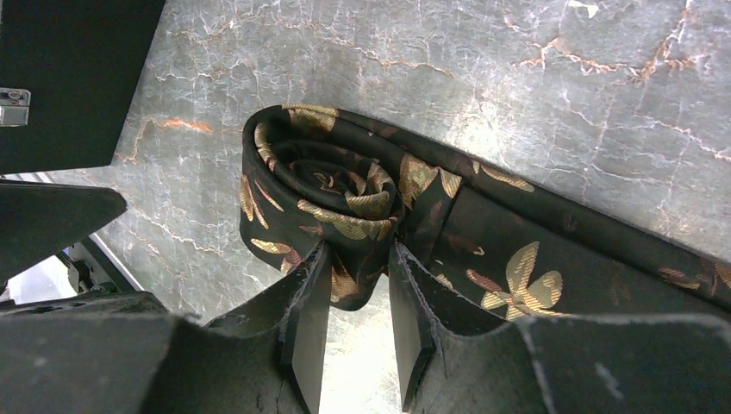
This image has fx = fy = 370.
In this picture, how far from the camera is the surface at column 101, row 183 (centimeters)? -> 33.1
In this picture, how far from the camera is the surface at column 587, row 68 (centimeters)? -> 12.2
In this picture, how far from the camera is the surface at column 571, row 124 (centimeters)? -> 12.7
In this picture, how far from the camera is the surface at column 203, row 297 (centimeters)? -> 27.4
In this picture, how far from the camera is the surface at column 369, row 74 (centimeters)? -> 16.6
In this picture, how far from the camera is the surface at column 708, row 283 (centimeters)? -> 11.1
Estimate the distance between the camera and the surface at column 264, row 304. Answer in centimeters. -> 8.6
